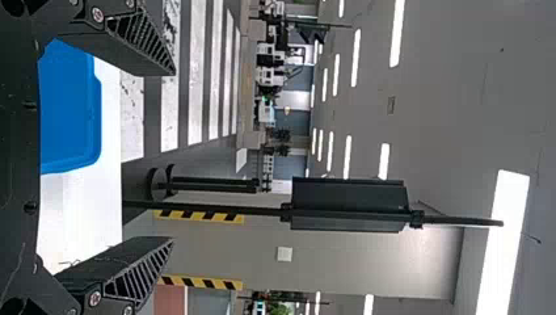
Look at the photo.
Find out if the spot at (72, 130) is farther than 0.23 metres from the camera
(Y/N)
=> Y
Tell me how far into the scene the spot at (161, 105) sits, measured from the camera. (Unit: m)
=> Roughly 2.53 metres.
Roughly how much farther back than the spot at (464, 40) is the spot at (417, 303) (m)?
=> My estimate is 0.43 metres.
